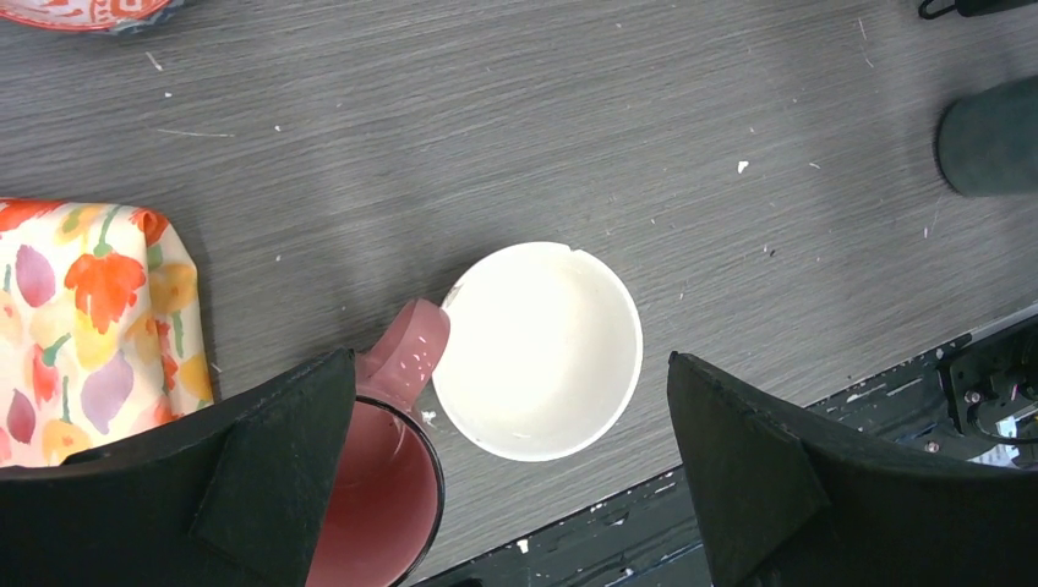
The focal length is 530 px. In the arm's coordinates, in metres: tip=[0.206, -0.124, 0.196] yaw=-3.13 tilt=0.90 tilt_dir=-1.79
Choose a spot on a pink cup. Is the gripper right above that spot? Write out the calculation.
Pink cup: at (383, 514)
Spot straight below the gripper: (444, 331)
Offset right in the picture ≈ -0.032 m
Offset up in the picture ≈ -0.085 m
Picture right, in the arm's axes = (cos(yaw), sin(yaw)) = (cos(-3.13), sin(-3.13)) = (-1.000, -0.012)
Picture up, in the arm's axes = (-sin(yaw), cos(yaw)) = (0.012, -1.000)
Move = offset right * picture right + offset up * picture up = -0.032 * (-1.000, -0.012) + (-0.085) * (0.012, -1.000) = (0.031, 0.085) m
New position = tip + move = (0.206, -0.124) + (0.031, 0.085) = (0.237, -0.039) m
Length of the move = sqrt(0.031^2 + 0.085^2) = 0.090 m
Lined up (within 0.02 m)? 0.090 >= 0.02, so no
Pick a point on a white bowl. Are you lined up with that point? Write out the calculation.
White bowl: at (535, 378)
Spot straight below the gripper: (444, 331)
Offset right in the picture ≈ 0.061 m
Offset up in the picture ≈ -0.033 m
Picture right, in the arm's axes = (cos(yaw), sin(yaw)) = (cos(-3.13), sin(-3.13)) = (-1.000, -0.012)
Picture up, in the arm's axes = (-sin(yaw), cos(yaw)) = (0.012, -1.000)
Move = offset right * picture right + offset up * picture up = 0.061 * (-1.000, -0.012) + (-0.033) * (0.012, -1.000) = (-0.061, 0.032) m
New position = tip + move = (0.206, -0.124) + (-0.061, 0.032) = (0.145, -0.092) m
Length of the move = sqrt((-0.061)^2 + 0.032^2) = 0.069 m
Lined up (within 0.02 m)? 0.069 >= 0.02, so no
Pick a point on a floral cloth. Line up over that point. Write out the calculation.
Floral cloth: at (102, 354)
Spot straight below the gripper: (444, 331)
Offset right in the picture ≈ -0.153 m
Offset up in the picture ≈ -0.007 m
Picture right, in the arm's axes = (cos(yaw), sin(yaw)) = (cos(-3.13), sin(-3.13)) = (-1.000, -0.012)
Picture up, in the arm's axes = (-sin(yaw), cos(yaw)) = (0.012, -1.000)
Move = offset right * picture right + offset up * picture up = -0.153 * (-1.000, -0.012) + (-0.007) * (0.012, -1.000) = (0.153, 0.009) m
New position = tip + move = (0.206, -0.124) + (0.153, 0.009) = (0.359, -0.115) m
Length of the move = sqrt(0.153^2 + 0.009^2) = 0.153 m
Lined up already (within 0.02 m)? 0.153 >= 0.02, so no
